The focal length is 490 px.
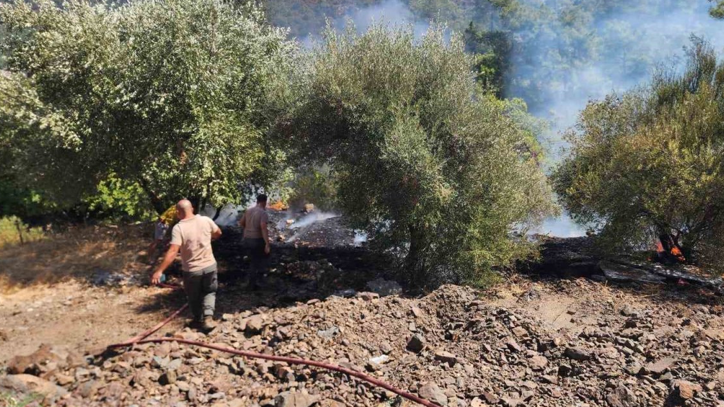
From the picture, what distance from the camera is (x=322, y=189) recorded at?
17130 millimetres

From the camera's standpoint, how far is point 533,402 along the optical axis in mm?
5333

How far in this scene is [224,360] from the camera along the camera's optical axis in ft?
20.5

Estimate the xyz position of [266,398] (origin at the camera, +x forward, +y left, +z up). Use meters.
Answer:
(5.59, 1.08, -2.21)

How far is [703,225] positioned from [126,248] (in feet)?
44.5

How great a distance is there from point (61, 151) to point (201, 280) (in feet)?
17.8

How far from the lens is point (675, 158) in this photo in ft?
33.0

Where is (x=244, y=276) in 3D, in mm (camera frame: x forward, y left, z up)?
(10728, 2557, -1583)

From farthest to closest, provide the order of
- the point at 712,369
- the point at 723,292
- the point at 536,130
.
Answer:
the point at 536,130, the point at 723,292, the point at 712,369

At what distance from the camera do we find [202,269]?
6.88 metres

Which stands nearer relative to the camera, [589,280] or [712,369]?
[712,369]

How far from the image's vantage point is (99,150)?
32.4 feet

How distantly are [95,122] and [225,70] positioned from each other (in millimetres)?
2720

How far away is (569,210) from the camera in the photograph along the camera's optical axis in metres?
13.6

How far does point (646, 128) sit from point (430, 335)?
7736mm

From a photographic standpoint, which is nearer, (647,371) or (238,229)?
(647,371)

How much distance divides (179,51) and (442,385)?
7.67m

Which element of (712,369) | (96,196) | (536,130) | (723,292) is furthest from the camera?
(536,130)

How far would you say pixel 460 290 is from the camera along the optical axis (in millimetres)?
8282

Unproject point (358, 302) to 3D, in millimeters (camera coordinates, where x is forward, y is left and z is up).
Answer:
(7834, 52, -1575)

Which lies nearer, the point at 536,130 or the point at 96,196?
the point at 96,196

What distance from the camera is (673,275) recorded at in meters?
10.4

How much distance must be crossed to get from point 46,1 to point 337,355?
30.9 feet
